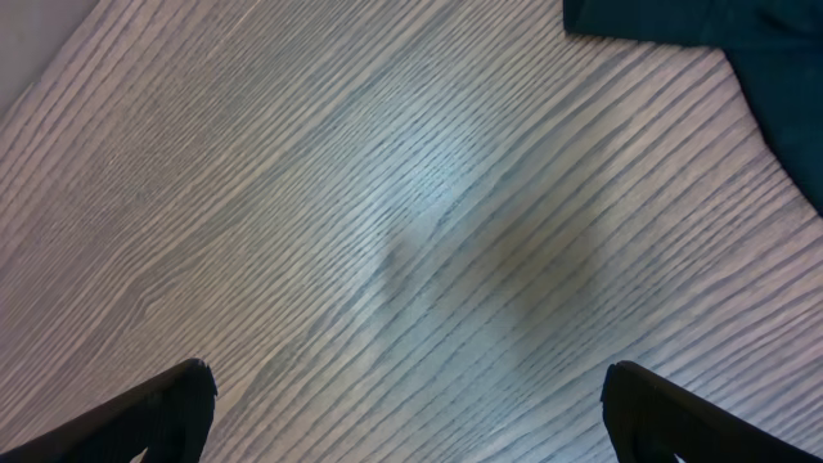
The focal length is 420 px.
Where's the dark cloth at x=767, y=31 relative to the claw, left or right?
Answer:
Right
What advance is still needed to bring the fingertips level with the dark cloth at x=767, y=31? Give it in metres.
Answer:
0.160 m
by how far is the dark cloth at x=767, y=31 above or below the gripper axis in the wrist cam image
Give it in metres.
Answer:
0.075 m up
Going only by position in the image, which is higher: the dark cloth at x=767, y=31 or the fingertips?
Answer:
The dark cloth at x=767, y=31
